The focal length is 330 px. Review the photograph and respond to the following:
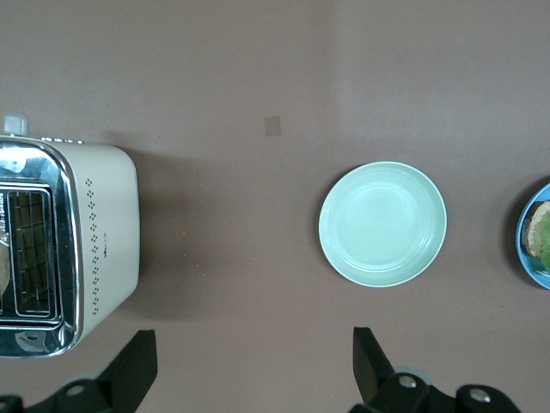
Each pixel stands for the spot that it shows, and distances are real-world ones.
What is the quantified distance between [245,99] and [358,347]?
44.2 cm

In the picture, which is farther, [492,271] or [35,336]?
[492,271]

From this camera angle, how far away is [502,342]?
1.874 ft

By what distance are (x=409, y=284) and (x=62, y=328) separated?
1.637 feet

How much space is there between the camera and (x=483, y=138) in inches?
20.38

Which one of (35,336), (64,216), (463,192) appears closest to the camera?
(64,216)

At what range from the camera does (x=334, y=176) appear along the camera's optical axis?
52.7cm

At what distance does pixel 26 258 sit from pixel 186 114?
0.929 ft

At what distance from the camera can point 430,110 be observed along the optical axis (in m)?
0.511

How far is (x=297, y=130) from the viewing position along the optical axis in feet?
1.692

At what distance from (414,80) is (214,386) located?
0.608m

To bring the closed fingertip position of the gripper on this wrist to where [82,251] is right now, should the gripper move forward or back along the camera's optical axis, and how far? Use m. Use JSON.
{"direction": "forward", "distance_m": 0.206}

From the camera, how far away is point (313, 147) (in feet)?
1.705

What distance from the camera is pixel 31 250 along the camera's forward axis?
37.7 cm

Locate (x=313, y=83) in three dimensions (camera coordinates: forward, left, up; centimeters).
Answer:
(50.5, -5.4, 19.2)

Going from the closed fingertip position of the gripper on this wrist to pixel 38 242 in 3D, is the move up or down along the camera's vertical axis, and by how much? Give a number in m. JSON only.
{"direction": "up", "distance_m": 0.025}

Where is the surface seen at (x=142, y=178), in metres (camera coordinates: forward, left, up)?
(0.527, 0.215, 0.050)

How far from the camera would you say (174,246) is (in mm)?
545

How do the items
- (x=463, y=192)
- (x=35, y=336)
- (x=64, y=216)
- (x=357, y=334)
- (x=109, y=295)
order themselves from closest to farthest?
(x=357, y=334), (x=64, y=216), (x=35, y=336), (x=109, y=295), (x=463, y=192)

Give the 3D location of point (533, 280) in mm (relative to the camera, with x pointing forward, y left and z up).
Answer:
(554, -429, -118)

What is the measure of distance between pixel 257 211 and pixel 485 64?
41.4cm

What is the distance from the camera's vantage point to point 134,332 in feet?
1.869

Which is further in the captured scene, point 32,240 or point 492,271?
point 492,271

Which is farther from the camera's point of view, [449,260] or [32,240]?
[449,260]

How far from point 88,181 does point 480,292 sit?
61.3 centimetres

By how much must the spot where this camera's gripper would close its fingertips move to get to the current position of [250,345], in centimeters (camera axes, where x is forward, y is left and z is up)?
(40.9, 3.7, -17.1)

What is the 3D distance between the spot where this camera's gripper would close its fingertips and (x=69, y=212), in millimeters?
290
